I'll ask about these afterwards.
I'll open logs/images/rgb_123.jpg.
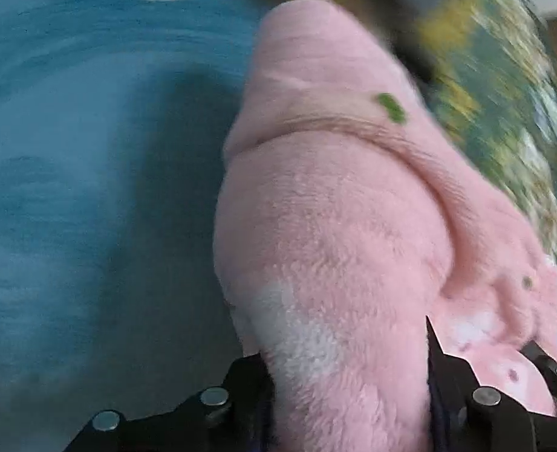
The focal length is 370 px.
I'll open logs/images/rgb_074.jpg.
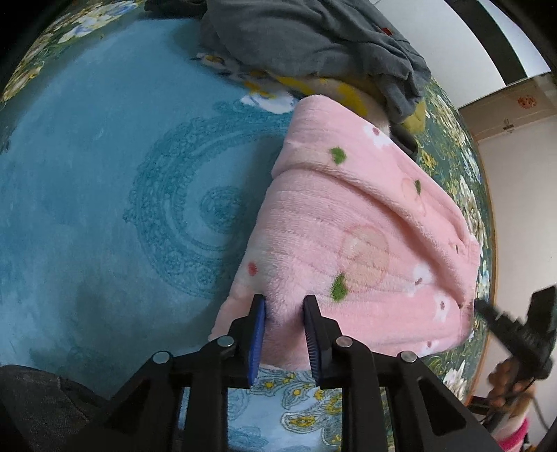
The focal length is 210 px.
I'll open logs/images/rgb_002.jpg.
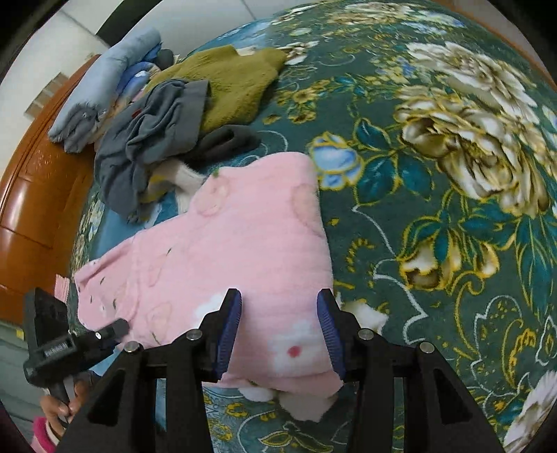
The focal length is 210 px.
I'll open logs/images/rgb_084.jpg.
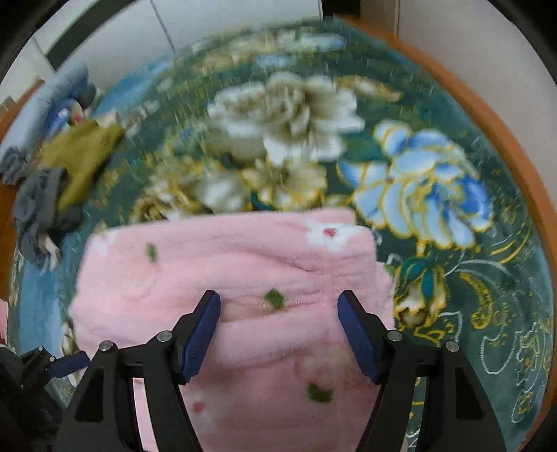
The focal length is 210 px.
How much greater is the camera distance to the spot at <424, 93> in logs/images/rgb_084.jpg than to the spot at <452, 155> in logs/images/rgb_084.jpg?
9.2cm
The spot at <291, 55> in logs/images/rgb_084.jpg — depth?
50.8cm
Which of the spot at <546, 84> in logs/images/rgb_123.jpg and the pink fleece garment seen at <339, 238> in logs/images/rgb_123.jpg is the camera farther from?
the spot at <546, 84> in logs/images/rgb_123.jpg
